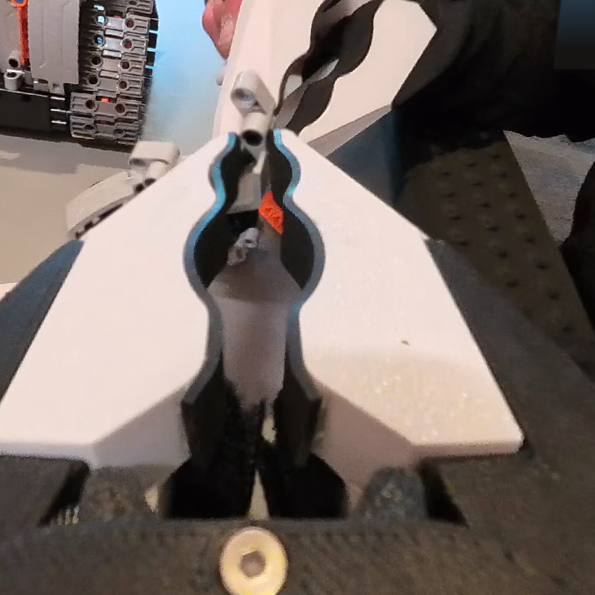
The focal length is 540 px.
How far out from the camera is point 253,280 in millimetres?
278

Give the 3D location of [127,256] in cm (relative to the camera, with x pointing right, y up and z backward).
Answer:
(-2.9, 0.8, -8.9)

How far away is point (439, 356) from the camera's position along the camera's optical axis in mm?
79

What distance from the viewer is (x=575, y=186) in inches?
34.57

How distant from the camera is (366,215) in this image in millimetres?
101

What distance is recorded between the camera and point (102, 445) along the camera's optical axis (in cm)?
6.6

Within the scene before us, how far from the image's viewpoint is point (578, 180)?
0.928 metres

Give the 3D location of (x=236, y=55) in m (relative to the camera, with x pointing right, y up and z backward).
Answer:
(-0.019, 0.077, -0.156)

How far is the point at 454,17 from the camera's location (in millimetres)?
197

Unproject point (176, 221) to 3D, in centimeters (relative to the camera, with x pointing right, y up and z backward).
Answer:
(-2.3, 1.5, -9.7)

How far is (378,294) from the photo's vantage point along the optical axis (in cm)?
8.6

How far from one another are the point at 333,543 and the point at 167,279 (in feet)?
0.150

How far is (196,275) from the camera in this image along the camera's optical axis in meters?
0.091
